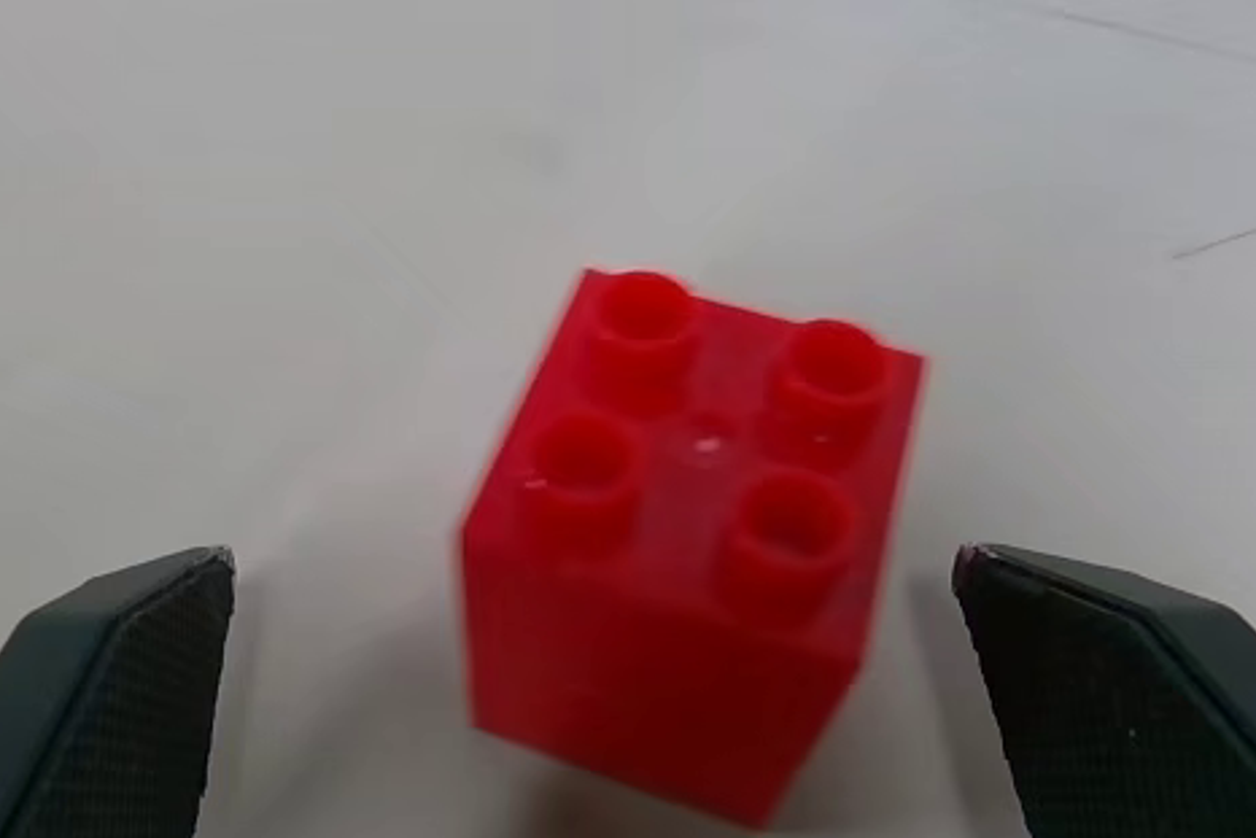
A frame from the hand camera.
Prompt: What does the red cube measure across?
Response: 3.0 cm wide.

Prompt: Can you estimate how long the red cube is?
Response: Estimated 4.3 cm.

Prompt: I want to know how far the red cube is from the camera.
Response: 8.1 cm, roughly.

